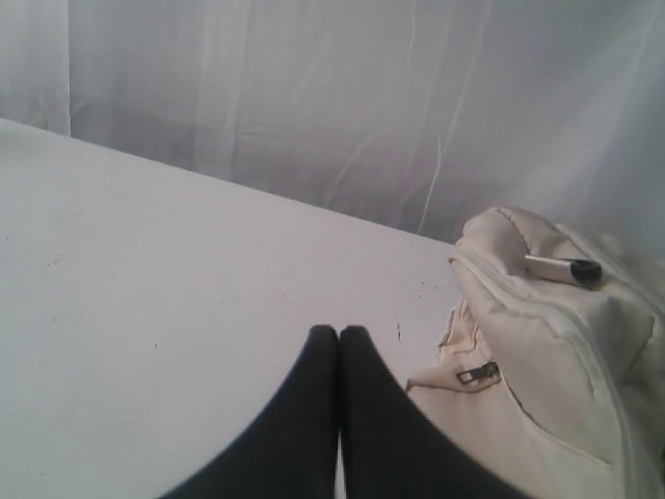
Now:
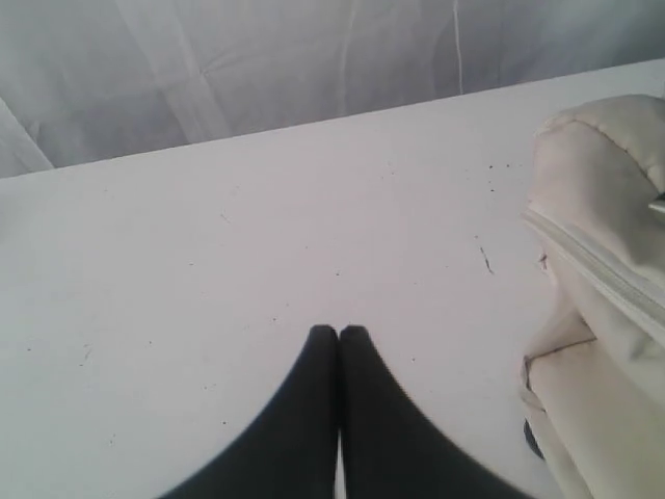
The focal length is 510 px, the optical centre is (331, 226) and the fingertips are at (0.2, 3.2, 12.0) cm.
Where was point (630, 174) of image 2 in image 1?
[520, 246]
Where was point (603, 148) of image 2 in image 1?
[510, 229]
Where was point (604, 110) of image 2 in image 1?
[518, 211]
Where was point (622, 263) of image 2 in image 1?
[501, 273]
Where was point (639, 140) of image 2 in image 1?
[530, 232]
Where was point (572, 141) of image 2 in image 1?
[494, 220]
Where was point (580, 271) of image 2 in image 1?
[475, 273]
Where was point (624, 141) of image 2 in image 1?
[523, 230]
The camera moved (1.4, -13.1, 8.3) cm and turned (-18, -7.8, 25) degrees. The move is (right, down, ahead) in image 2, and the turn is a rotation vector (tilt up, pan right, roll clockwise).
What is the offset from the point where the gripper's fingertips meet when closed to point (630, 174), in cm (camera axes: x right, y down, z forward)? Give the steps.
Same point in image 1: (520, 246)
Lens distortion: small
Corrected for the turn = (520, 246) rotated by (18, 7.8, -25) degrees = (570, -28)
Parallax in y = -28 - 174 = -202 px
Pixels from centre = -28 - 226 = -254 px
Depth = (focal length × move down - pixels from centre × move ahead) / parallax = (510 × (-13.1) - (-254) × 8.3) / (-202) = (-6681 - (-2108.2)) / (-202) = -4572.8 / (-202) = 22.6 cm
Right of the camera = (x - centre x) × depth / focal length = (630 - 331) × 22.6 / 510 = 13.2 cm
Down from the camera = (y - centre y) × depth / focal length = (174 - 226) × 22.6 / 510 = -2.3 cm
From the fingertips = (right, down, depth) - fingertips = (13.2, -2.3, 22.6) - (0.2, 3.2, 12.0) = (13.0, -5.5, 10.6) cm
If I closed now, would that point be between the fingertips? no
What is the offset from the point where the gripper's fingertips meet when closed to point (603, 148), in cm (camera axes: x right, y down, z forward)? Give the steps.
Same point in image 1: (510, 229)
Lens distortion: small
Corrected for the turn = (510, 229) rotated by (18, 7.8, -25) degrees = (552, -42)
Parallax in y = -42 - 148 = -190 px
Pixels from centre = -42 - 226 = -268 px
Depth = (focal length × move down - pixels from centre × move ahead) / parallax = (510 × (-13.1) - (-268) × 8.3) / (-190) = (-6681 - (-2224.4)) / (-190) = -4456.6 / (-190) = 23.5 cm
Right of the camera ≈ 12.4 cm
Down from the camera ≈ -3.5 cm
From the fingertips = (right, down, depth) - fingertips = (12.4, -3.5, 23.5) - (0.2, 3.2, 12.0) = (12.2, -6.7, 11.5) cm
If I closed now, would that point be between the fingertips? no
